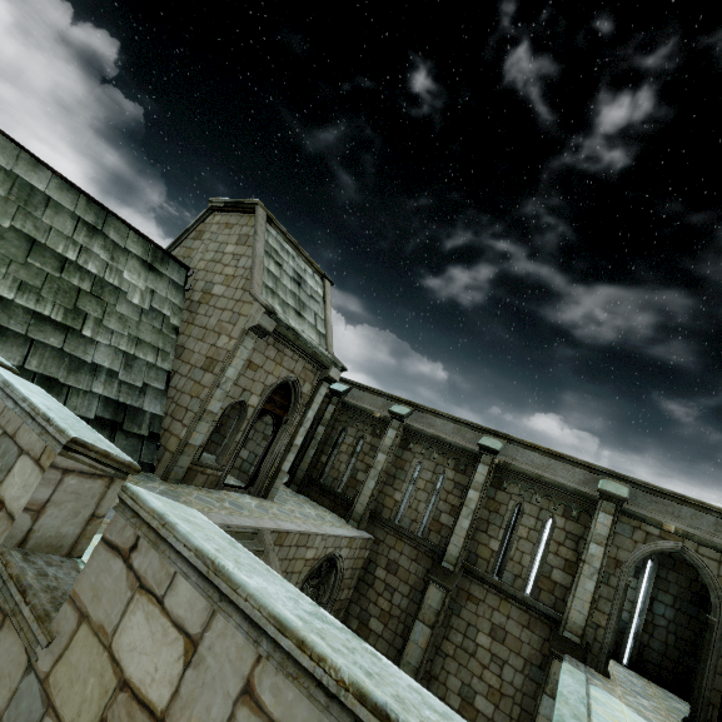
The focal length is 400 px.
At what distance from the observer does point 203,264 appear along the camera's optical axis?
41.8 feet

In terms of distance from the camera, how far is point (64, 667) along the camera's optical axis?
2.19 metres

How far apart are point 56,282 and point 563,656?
50.7 ft

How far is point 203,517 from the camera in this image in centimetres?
289

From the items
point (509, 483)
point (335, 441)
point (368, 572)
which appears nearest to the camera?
point (509, 483)

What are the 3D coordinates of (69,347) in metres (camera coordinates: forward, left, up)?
(8.87, 6.45, 0.31)

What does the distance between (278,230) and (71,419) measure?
1086 centimetres

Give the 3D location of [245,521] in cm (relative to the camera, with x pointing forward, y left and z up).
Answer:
(956, 272, -377)

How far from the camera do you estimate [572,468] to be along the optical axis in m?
13.0

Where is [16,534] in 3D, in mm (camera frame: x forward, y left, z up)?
(2904, 2459, -1240)

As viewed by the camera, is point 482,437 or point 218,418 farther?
point 482,437

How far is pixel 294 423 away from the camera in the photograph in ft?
43.3

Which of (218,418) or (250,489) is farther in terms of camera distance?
(250,489)

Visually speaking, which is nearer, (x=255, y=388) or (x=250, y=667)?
(x=250, y=667)

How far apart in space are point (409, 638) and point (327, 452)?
7261 mm

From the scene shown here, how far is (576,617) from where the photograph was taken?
1129cm

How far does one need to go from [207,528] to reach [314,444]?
48.9 feet

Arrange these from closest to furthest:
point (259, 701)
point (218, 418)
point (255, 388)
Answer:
point (259, 701) → point (218, 418) → point (255, 388)

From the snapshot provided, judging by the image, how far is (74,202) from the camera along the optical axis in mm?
9839

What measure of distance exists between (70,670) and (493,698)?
533 inches

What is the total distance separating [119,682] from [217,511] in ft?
25.9

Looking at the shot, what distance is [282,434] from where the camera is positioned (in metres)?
12.9

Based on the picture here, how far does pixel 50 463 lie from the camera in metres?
2.98
